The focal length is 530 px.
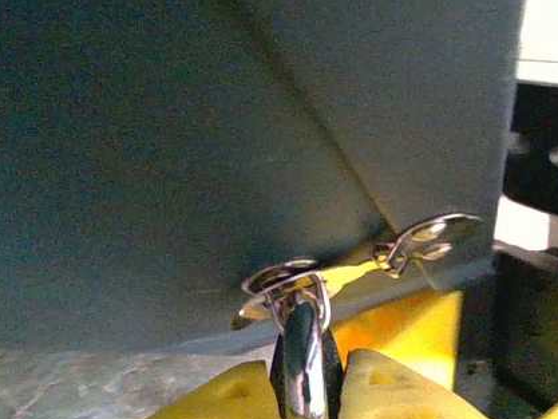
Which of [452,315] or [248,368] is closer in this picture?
[248,368]

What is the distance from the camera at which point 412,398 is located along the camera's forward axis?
0.244 ft

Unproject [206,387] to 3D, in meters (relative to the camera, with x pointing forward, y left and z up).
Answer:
(0.082, 0.011, -0.027)

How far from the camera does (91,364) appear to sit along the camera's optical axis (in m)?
0.145

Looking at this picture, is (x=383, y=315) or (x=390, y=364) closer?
(x=390, y=364)

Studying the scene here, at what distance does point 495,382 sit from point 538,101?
97mm

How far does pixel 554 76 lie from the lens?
0.119m

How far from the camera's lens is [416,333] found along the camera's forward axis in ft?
0.480

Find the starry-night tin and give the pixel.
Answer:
(155, 71)

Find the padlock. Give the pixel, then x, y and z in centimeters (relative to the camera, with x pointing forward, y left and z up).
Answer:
(301, 342), at (7.4, -0.3, -1.8)

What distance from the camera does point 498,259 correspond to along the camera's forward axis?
6.28 inches

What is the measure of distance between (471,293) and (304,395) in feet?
0.333

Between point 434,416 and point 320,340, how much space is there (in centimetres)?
1.8

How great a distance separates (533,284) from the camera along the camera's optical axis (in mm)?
150

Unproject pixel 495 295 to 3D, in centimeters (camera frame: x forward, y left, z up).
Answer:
(16.3, -6.9, -2.7)

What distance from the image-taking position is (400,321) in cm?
14.6

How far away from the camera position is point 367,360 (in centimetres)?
8.6

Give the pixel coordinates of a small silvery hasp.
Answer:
(430, 232)
